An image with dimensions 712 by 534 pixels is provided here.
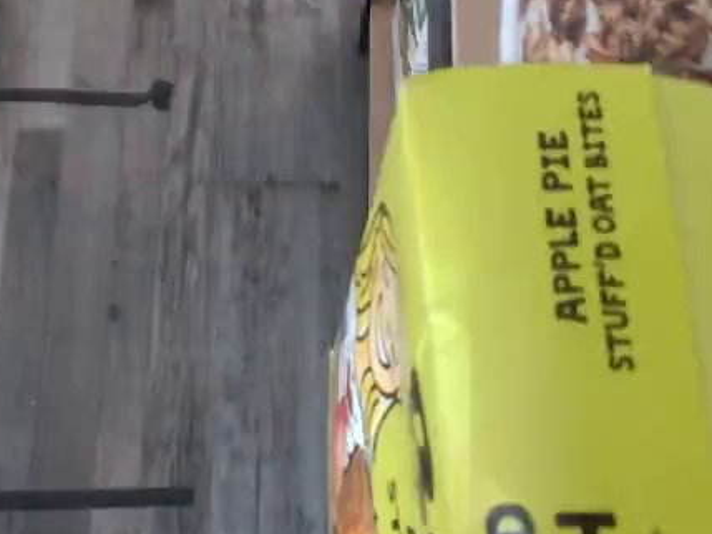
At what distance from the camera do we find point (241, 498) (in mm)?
991

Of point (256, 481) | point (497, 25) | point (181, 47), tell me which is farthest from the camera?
point (181, 47)

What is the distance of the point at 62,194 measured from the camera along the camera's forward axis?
3.653 feet

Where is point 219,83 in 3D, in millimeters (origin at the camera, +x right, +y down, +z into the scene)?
(-160, -214, 1175)

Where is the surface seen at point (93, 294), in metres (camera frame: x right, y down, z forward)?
(-0.283, 0.029, 1.069)

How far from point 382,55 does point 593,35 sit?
860 mm

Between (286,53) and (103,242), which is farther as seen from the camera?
(286,53)

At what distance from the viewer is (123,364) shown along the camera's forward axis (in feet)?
3.41

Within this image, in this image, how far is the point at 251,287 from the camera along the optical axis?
1079 mm

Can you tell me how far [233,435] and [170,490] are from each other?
0.08 meters

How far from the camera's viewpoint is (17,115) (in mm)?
1151

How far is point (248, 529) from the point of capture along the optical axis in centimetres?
98.0

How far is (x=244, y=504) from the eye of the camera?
0.99 m

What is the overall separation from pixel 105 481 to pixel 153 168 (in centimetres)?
35.7

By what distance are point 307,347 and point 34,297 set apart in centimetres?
30.1

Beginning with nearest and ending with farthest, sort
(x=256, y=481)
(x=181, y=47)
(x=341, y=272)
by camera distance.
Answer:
(x=256, y=481) < (x=341, y=272) < (x=181, y=47)

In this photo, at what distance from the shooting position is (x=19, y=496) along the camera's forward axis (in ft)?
3.23

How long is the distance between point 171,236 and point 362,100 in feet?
0.90

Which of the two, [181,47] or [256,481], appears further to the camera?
[181,47]

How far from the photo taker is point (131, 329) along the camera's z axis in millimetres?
1055

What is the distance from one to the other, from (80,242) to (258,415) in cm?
27.9

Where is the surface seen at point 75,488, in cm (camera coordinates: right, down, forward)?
(-28.2, 22.3, 98.9)

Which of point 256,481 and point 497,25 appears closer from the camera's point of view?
point 497,25
